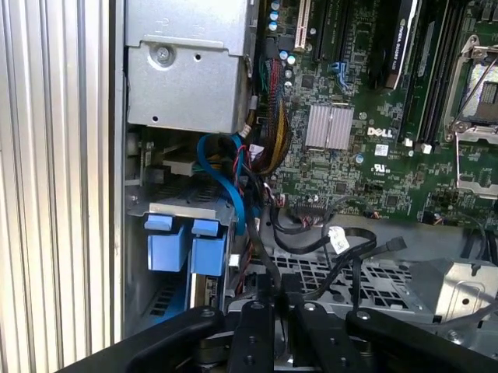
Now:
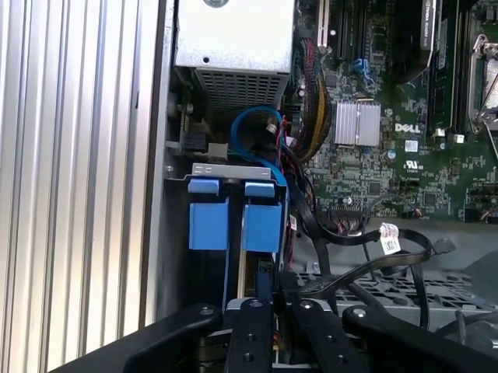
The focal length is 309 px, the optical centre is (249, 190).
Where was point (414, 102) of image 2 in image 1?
[390, 107]
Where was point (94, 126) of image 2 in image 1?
[81, 113]
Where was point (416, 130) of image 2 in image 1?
[389, 134]
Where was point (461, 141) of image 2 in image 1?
[428, 151]
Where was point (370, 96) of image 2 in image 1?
[346, 99]
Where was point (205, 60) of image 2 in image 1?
[155, 118]
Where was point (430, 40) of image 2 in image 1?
[399, 64]
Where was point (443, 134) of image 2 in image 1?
[410, 144]
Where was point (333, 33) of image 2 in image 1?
[313, 31]
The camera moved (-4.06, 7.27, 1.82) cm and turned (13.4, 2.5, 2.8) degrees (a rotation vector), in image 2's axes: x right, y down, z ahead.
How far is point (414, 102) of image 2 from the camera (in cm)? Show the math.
Same point in image 1: (390, 107)
Lens distortion: small
Without the rotation = (390, 107) rotated by (-13.4, -2.5, -2.8) degrees = (367, 176)
Shift in y = 176 - 102 = 74 px
Pixels from centre = 176 - 190 = -14 px
Depth = (focal length * move down - pixels from centre * move ahead) / shift = (309 * 7.27 - (-14) * 1.82) / 74 = (2246.43 - (-25.48)) / 74 = 2271.91 / 74 = 30.7 cm
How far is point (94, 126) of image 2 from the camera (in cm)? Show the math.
Same point in image 1: (81, 113)
Lens distortion: small
Without the rotation = (81, 113) rotated by (-13.4, -2.5, -2.8) degrees = (66, 194)
Shift in y = 194 - 126 = 68 px
Pixels from centre = 194 - 190 = 4 px
Depth = (focal length * move down - pixels from centre * move ahead) / shift = (309 * 7.27 - 4 * 1.82) / 68 = (2246.43 - 7.28) / 68 = 2239.15 / 68 = 32.9 cm
